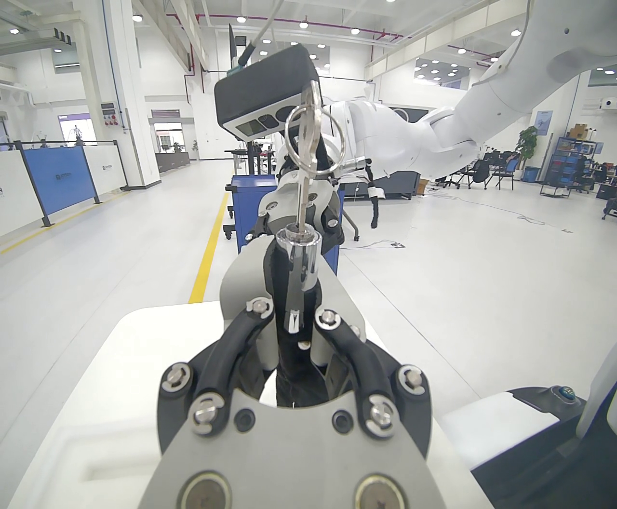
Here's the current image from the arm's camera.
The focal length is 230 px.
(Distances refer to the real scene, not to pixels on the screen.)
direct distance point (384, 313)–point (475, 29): 6.273 metres
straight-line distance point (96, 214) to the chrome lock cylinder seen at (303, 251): 4.688 metres
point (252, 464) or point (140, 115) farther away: point (140, 115)
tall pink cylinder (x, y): not found
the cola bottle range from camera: cola bottle not visible
